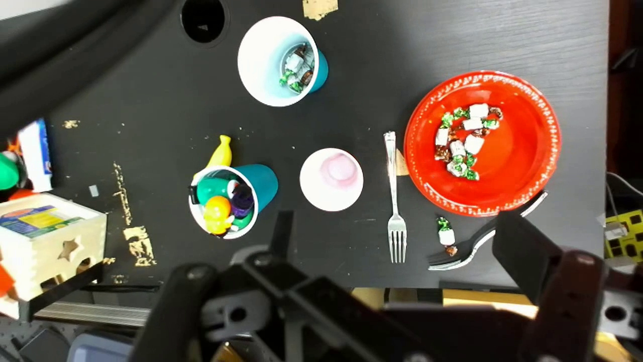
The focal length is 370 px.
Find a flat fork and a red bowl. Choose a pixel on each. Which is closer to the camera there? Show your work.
Flat fork: pixel (394, 200), depth ≈ 53.7 cm
Red bowl: pixel (527, 156), depth ≈ 46.5 cm
Compare the depths: 46.5 < 53.7
Closer to the camera: red bowl
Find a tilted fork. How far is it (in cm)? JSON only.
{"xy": [474, 251], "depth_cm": 52.8}
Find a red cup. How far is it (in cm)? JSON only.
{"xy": [332, 181], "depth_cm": 52.9}
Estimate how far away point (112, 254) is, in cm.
69.6
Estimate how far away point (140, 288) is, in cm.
69.7
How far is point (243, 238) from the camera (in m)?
0.62
